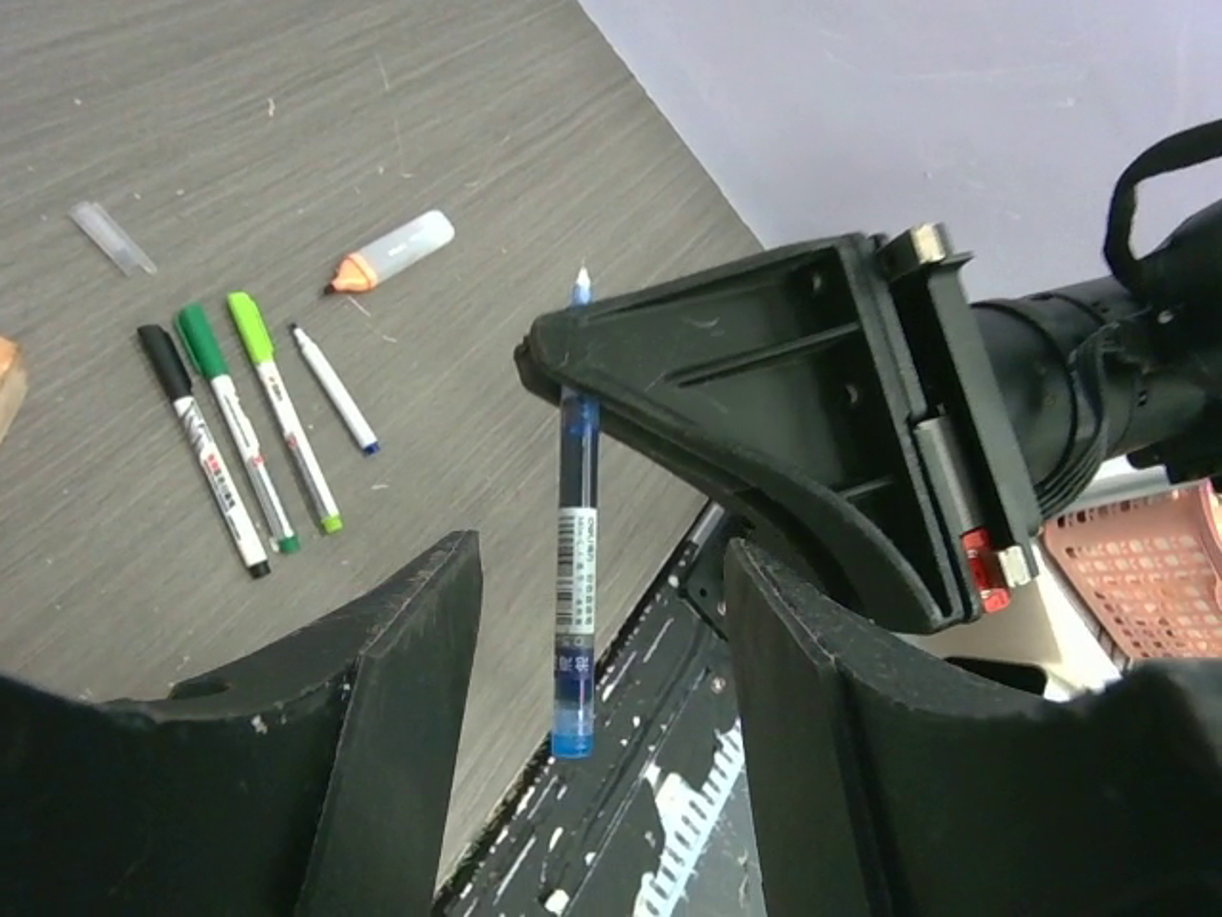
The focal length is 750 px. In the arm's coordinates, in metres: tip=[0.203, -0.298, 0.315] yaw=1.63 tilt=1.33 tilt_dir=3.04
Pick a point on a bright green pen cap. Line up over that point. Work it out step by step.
Bright green pen cap: pixel (243, 310)
Going straight down, the gripper lands at: (278, 683)
Gap right in the image ≈ -0.055 m
Gap up in the image ≈ 0.192 m
Image right, in the arm's axes = (cos(yaw), sin(yaw)) = (cos(1.63), sin(1.63)) = (-0.059, 0.998)
Image up, in the arm's axes = (-sin(yaw), cos(yaw)) = (-0.998, -0.059)
Move = gap right × image right + gap up × image up = -0.055 × (-0.059, 0.998) + 0.192 × (-0.998, -0.059) = (-0.188, -0.066) m
New position = tip + move = (0.203, -0.298) + (-0.188, -0.066) = (0.015, -0.364) m
Distance to move = √((-0.188)² + (-0.066)²) = 0.199 m
Already lined up (within 0.02 m)? 0.199 ≥ 0.02, so no
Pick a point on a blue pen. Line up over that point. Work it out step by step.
Blue pen: pixel (579, 411)
Going straight down, the gripper lands at: (278, 683)
Gap right in the image ≈ 0.007 m
Gap up in the image ≈ 0.041 m
Image right, in the arm's axes = (cos(yaw), sin(yaw)) = (cos(1.63), sin(1.63)) = (-0.059, 0.998)
Image up, in the arm's axes = (-sin(yaw), cos(yaw)) = (-0.998, -0.059)
Move = gap right × image right + gap up × image up = 0.007 × (-0.059, 0.998) + 0.041 × (-0.998, -0.059) = (-0.041, 0.005) m
New position = tip + move = (0.203, -0.298) + (-0.041, 0.005) = (0.162, -0.293) m
Distance to move = √((-0.041)² + 0.005²) = 0.041 m
Already lined up (within 0.02 m)? 0.041 ≥ 0.02, so no
